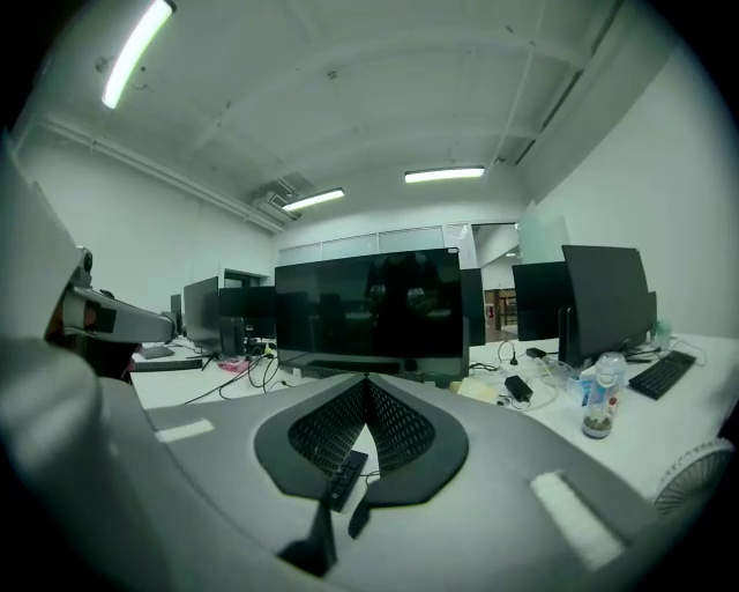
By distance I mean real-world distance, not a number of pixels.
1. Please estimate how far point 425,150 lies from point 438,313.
Approx. 10.8 ft.
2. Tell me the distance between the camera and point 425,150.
Approx. 8.1 ft.
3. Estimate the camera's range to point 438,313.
Approx. 1.4 ft.
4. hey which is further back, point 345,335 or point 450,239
Point 450,239.
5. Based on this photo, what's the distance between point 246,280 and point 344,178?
Approx. 10.0 ft.
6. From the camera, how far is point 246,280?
Approx. 11.0 ft.
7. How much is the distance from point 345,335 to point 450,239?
Approx. 9.5 ft.
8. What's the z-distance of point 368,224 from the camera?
Approx. 10.4 ft.
